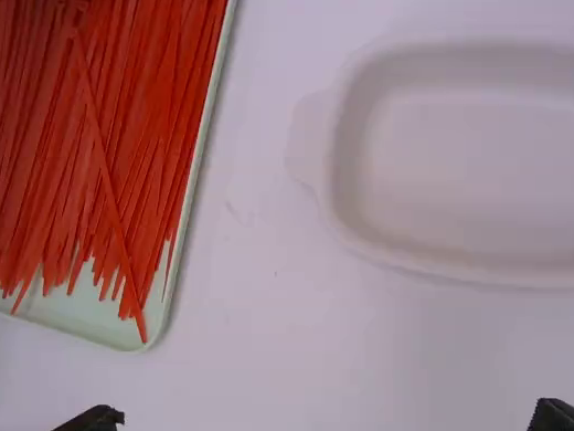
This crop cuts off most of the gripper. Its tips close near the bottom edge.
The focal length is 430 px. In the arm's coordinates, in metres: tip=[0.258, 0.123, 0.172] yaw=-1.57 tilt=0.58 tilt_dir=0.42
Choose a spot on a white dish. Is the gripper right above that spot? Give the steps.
White dish: at (490, 163)
Where the gripper would land: (406, 340)
Offset right in the picture ≈ 0.058 m
Offset up in the picture ≈ 0.116 m
Picture right, in the arm's axes = (cos(yaw), sin(yaw)) = (cos(-1.57), sin(-1.57)) = (0.001, -1.000)
Picture up, in the arm's axes = (-sin(yaw), cos(yaw)) = (1.000, 0.001)
Move = offset right · picture right + offset up · picture up = 0.058 · (0.001, -1.000) + 0.116 · (1.000, 0.001) = (0.116, -0.058) m
Goal = tip + move = (0.258, 0.123) + (0.116, -0.058) = (0.374, 0.065) m
Distance to move = √(0.116² + (-0.058)²) = 0.130 m
Lined up (within 0.02 m)? 0.130 ≥ 0.02, so no
